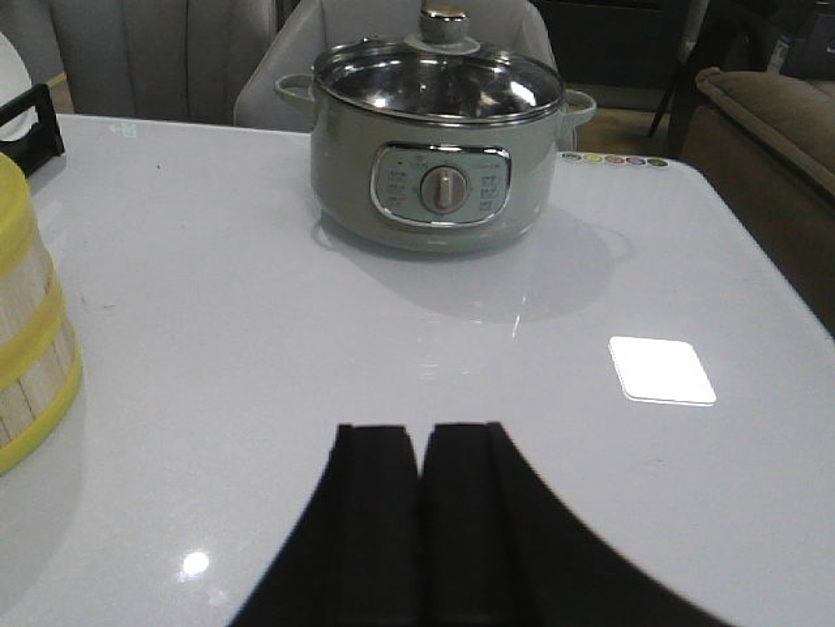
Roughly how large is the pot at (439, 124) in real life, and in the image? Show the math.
True size ≈ 25.4 cm
Edge pixels: (315, 63), (543, 207)
Apparent size = √((543 − 315)² + (207 − 63)²) = 270 px
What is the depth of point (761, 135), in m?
1.331
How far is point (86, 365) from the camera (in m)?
0.462
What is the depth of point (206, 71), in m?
1.419
